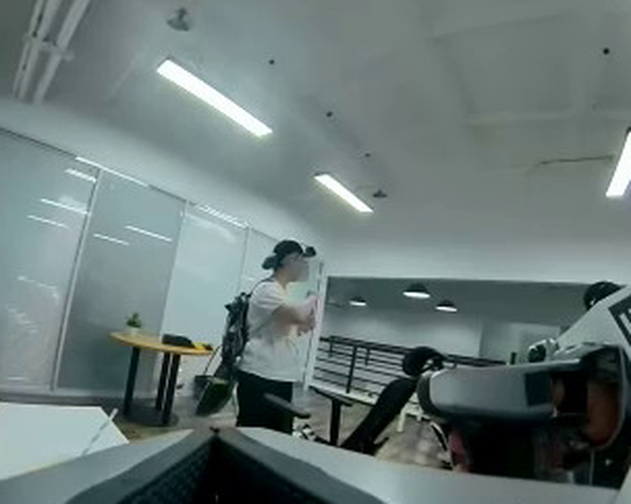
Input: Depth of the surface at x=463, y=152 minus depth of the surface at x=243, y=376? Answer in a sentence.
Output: The front-to-back separation from the surface at x=243, y=376 back to the surface at x=463, y=152 is 2.65 m.
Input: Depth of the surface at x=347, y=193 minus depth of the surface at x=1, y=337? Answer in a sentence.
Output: The front-to-back separation from the surface at x=1, y=337 back to the surface at x=347, y=193 is 2.28 m.
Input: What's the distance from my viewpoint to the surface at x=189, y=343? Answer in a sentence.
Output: As far as I can tell, the surface at x=189, y=343 is 2.44 m from the camera.
